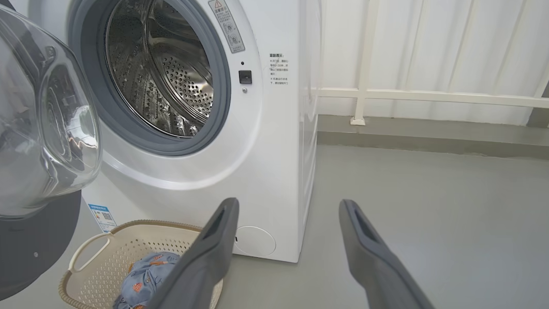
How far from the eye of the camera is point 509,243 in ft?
2.10

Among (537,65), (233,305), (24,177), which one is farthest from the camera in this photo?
(537,65)

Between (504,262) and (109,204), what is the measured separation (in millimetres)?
1003

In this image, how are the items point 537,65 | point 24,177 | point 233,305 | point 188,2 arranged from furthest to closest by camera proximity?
1. point 537,65
2. point 233,305
3. point 188,2
4. point 24,177

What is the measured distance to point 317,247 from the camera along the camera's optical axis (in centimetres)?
67.2

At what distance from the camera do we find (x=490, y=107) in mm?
1141

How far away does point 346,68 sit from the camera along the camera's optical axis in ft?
3.73

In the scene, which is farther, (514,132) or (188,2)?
(514,132)

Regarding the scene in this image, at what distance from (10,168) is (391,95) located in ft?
3.92

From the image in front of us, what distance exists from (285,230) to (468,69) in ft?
3.51

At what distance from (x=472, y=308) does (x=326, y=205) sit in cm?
43.5

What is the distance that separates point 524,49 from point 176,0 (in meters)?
1.29

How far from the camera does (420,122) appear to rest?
1.22m

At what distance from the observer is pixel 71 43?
1.555 ft

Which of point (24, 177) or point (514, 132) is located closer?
point (24, 177)

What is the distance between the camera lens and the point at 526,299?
50.2 centimetres

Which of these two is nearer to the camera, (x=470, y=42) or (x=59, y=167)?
(x=59, y=167)

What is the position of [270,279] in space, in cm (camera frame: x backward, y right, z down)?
(-59.4, -0.9, 29.5)

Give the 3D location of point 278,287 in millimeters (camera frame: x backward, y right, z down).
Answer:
(-575, 8, 304)

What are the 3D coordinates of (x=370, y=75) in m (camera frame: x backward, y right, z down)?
(-1.145, 0.425, -0.348)

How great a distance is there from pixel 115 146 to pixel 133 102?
10.6 centimetres

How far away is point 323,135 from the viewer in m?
1.17

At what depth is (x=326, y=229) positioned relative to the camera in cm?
72.7
